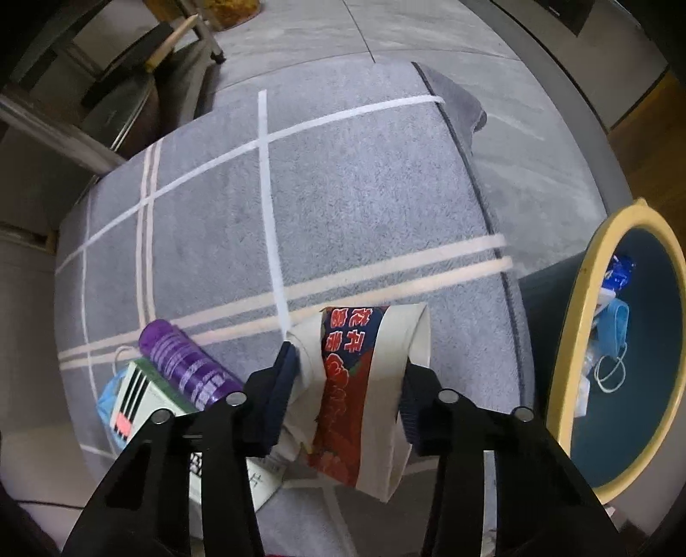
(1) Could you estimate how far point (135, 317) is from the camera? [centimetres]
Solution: 17 centimetres.
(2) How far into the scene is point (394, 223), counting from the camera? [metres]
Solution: 0.15 metres.
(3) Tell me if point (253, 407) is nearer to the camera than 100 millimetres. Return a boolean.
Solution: True
